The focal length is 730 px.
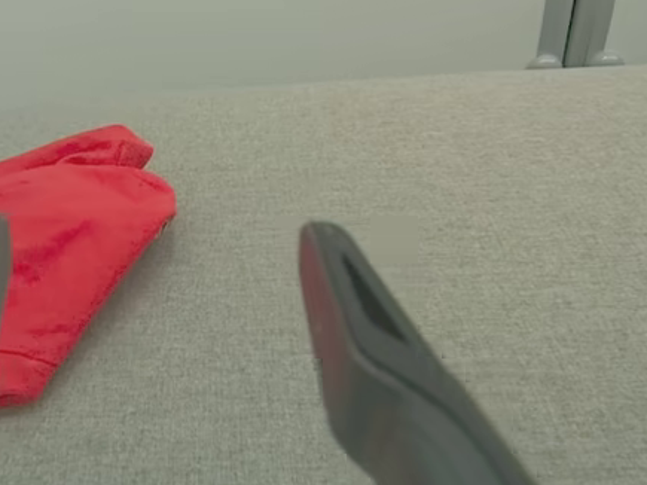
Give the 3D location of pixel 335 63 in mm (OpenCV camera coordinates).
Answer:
(13, -212, 880)

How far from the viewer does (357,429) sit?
0.088 metres

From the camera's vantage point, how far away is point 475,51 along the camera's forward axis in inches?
35.42

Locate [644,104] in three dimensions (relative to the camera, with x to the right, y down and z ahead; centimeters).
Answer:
(18.3, -8.2, 47.8)

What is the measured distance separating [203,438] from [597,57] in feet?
2.616

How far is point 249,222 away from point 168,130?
0.127m

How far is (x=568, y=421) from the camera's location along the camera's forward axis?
0.274m

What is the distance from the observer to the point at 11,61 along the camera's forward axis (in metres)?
0.823

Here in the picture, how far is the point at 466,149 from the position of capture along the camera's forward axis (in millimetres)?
422

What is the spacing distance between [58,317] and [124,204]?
6.6 cm

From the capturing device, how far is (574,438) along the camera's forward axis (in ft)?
0.886

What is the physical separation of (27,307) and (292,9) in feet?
2.118

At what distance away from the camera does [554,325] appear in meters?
0.310

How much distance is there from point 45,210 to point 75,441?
0.101 m

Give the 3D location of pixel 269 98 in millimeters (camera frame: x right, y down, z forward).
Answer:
(-36, -98, 501)

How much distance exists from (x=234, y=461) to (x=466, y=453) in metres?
0.189

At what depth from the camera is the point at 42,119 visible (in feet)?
1.600

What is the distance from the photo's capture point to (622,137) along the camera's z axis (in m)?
0.436
